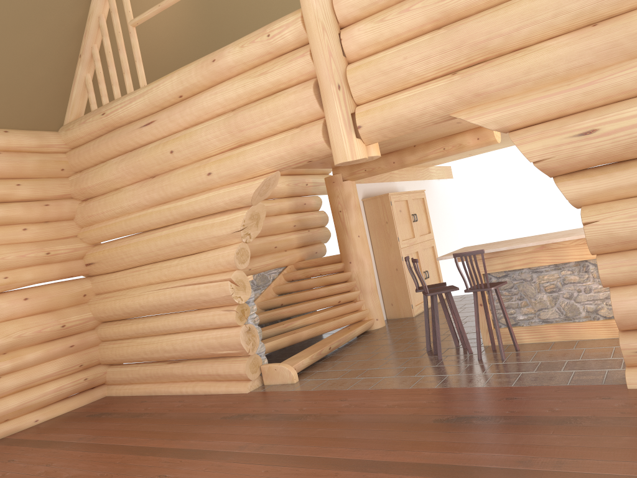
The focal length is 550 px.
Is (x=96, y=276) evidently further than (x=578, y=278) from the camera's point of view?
Yes

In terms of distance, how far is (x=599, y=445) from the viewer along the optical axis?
3883 mm

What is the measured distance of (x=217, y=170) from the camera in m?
7.22

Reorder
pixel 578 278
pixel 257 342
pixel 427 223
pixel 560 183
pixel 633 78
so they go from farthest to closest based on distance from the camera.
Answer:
1. pixel 427 223
2. pixel 257 342
3. pixel 578 278
4. pixel 560 183
5. pixel 633 78

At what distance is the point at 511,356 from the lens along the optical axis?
6.51 m

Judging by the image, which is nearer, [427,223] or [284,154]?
[284,154]

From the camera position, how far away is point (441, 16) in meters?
5.54

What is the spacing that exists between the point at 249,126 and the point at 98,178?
3.06 meters

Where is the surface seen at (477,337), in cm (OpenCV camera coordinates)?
(192, 119, 667)

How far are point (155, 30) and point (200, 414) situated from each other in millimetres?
6518

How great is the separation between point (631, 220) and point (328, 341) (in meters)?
5.07

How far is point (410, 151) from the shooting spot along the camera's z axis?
30.5 ft

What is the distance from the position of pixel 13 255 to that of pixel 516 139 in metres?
7.04

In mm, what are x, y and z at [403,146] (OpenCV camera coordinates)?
(1409, -1533, 9157)

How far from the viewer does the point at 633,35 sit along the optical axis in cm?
458

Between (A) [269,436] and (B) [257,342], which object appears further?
(B) [257,342]

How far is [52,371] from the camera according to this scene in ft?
27.4

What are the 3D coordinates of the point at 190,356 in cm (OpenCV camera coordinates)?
(-185, 170, 795)

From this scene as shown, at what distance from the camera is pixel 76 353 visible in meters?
8.73

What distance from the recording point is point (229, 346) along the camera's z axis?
741 centimetres

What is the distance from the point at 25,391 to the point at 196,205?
3764mm

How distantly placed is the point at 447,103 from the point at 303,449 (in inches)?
141

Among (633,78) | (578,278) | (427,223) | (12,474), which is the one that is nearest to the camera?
(633,78)
